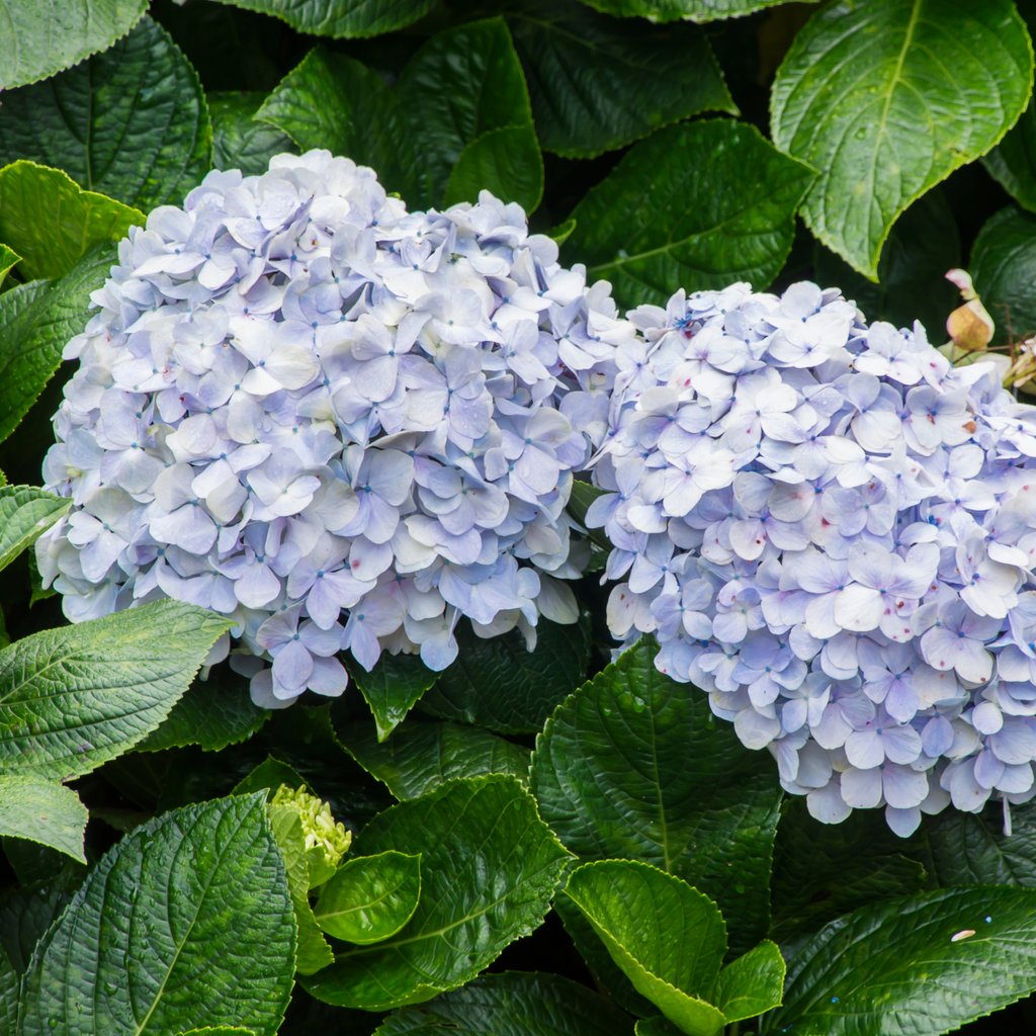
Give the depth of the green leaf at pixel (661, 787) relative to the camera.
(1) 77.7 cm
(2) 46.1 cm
2
